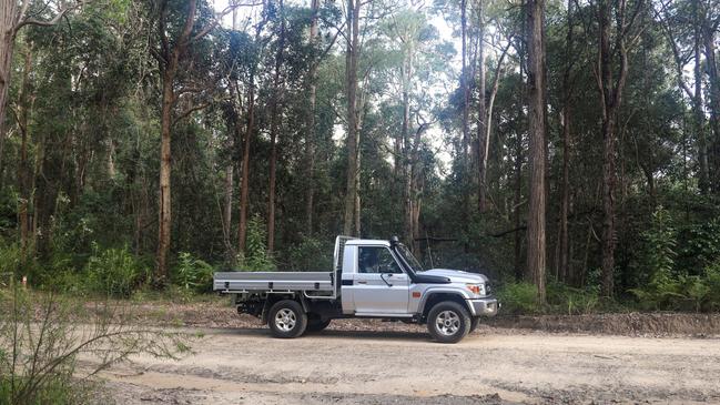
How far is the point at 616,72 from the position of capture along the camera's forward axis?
26391mm

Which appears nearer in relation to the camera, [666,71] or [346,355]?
[346,355]

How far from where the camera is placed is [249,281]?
42.0 feet

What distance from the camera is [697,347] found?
1157 cm

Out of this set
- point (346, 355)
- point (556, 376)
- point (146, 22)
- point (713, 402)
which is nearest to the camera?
point (713, 402)

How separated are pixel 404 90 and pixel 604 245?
77.4 ft

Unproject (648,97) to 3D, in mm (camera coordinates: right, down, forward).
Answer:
(12990, -4747, 27375)

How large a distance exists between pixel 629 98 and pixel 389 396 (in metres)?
23.6

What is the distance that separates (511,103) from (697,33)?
10.4 m

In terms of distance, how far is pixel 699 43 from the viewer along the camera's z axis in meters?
27.5

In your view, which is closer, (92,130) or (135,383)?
(135,383)

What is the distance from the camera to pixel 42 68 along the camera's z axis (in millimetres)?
24516

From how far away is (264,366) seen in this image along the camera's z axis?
973 centimetres

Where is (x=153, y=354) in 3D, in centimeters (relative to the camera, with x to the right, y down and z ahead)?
(-195, 144, 576)

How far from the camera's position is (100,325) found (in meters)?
5.59

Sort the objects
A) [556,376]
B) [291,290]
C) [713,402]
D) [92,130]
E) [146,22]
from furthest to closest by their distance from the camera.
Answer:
[92,130]
[146,22]
[291,290]
[556,376]
[713,402]

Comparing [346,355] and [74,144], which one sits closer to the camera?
[346,355]

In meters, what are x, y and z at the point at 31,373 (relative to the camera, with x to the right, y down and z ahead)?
(-2.85, 1.48, 5.28)

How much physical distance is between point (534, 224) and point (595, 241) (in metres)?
9.61

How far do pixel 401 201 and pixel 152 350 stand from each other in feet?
73.8

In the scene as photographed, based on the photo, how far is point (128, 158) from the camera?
88.1 ft

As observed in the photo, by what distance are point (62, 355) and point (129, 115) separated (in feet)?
66.3

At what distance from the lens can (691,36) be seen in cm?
2838
